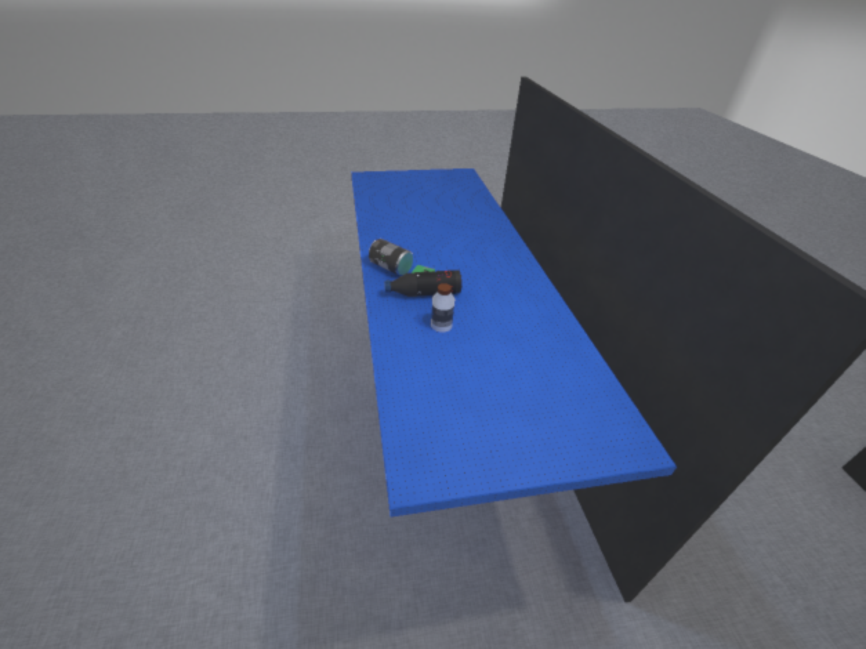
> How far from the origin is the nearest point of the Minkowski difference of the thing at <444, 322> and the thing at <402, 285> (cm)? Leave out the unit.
7.5
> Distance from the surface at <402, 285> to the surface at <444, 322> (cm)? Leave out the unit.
16.2
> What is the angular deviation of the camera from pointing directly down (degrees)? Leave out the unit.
50
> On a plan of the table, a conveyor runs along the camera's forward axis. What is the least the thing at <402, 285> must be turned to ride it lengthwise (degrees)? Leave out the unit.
78
